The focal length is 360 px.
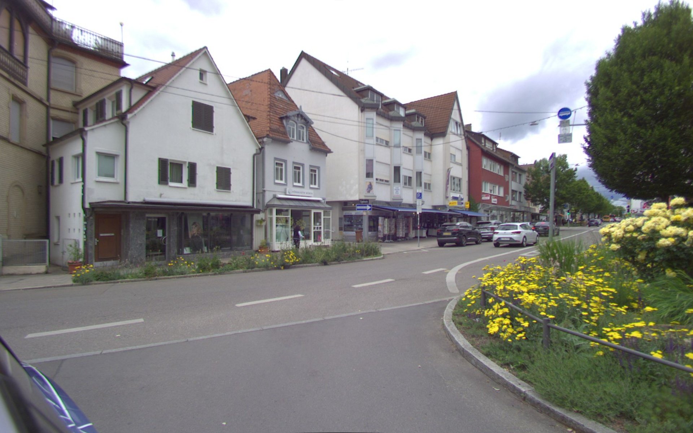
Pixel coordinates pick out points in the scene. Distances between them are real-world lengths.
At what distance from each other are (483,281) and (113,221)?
47.6 ft

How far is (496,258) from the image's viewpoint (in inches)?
576

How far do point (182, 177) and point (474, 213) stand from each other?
1284 inches

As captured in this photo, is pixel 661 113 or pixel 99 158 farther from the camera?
pixel 99 158

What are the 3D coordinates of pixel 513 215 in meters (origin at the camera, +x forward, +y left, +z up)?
(53.72, -25.78, -0.02)

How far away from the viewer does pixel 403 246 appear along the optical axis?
24.6 metres

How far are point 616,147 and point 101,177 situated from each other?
62.7 ft

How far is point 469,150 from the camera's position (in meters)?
42.0

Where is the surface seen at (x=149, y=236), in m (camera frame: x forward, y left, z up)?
(15.82, 8.42, -0.90)

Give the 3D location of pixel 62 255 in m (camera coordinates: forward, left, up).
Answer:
(15.36, 11.89, -1.67)

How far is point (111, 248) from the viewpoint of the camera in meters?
15.0

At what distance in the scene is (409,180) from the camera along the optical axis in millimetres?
33192

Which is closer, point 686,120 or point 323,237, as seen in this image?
point 686,120

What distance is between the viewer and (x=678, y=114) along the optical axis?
1098 centimetres

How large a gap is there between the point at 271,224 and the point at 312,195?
4.45 meters

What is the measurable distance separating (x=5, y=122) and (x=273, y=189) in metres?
11.9

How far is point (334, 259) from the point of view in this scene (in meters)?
15.6

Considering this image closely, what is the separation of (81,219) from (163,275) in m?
4.92

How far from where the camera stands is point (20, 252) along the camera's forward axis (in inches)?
614

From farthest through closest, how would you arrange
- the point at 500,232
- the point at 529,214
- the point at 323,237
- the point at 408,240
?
the point at 529,214, the point at 408,240, the point at 323,237, the point at 500,232

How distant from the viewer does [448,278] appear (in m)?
9.73

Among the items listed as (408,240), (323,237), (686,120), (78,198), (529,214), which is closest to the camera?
(686,120)
